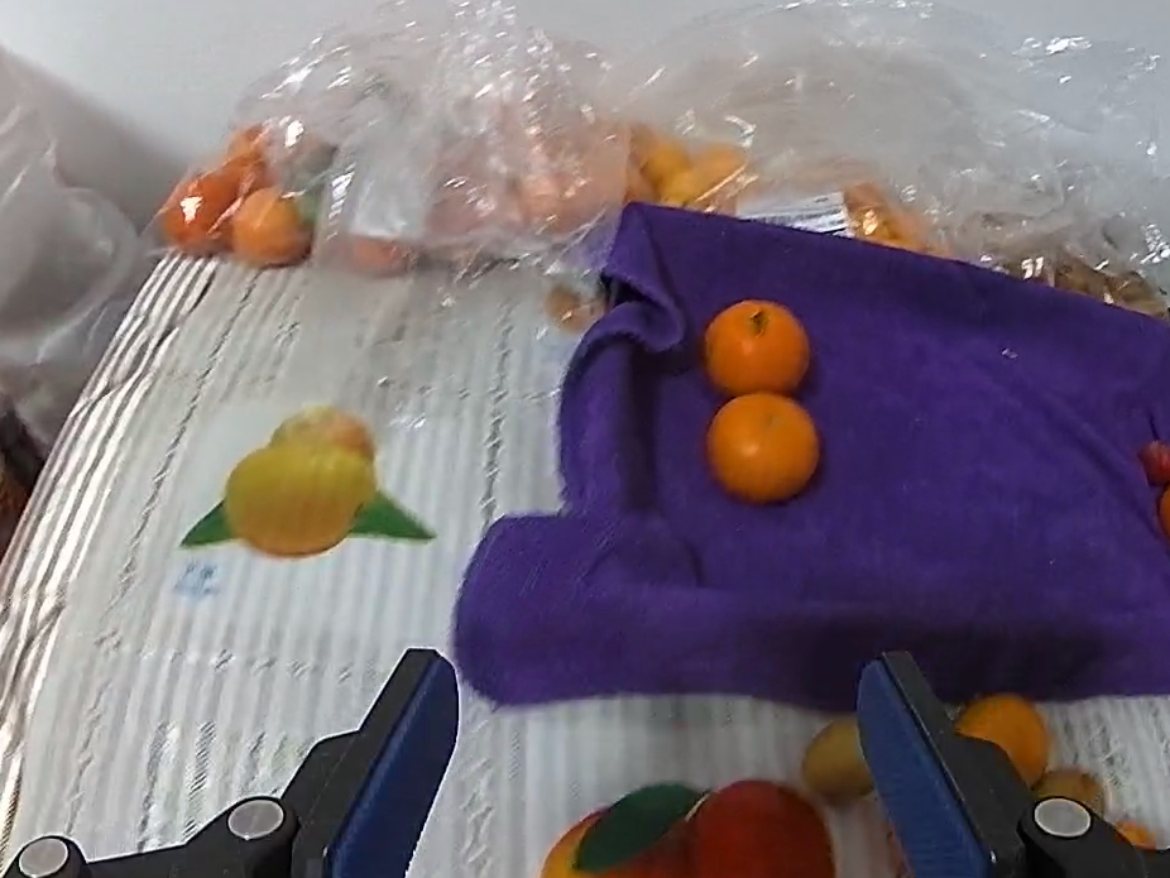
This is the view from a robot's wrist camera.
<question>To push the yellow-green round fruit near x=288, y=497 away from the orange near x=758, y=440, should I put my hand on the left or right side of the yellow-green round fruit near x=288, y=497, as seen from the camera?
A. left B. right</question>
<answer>B.</answer>
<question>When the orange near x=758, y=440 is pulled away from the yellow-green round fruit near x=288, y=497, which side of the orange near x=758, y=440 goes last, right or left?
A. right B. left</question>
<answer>B.</answer>
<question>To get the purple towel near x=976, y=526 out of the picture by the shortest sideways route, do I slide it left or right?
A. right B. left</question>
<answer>A.</answer>
